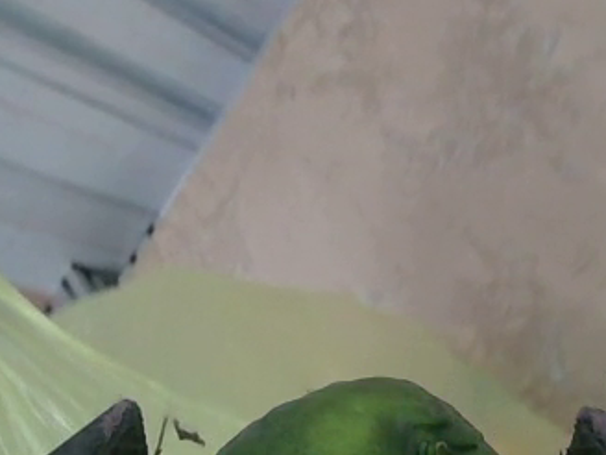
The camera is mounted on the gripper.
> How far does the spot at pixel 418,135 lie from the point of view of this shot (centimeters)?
44.3 centimeters
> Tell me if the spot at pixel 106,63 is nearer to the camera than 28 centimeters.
no
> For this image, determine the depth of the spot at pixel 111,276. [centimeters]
68.5 centimeters
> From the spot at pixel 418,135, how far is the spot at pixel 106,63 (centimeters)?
27.9 centimeters
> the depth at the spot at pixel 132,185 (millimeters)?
659 millimeters
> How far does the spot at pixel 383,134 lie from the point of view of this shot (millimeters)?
463 millimeters
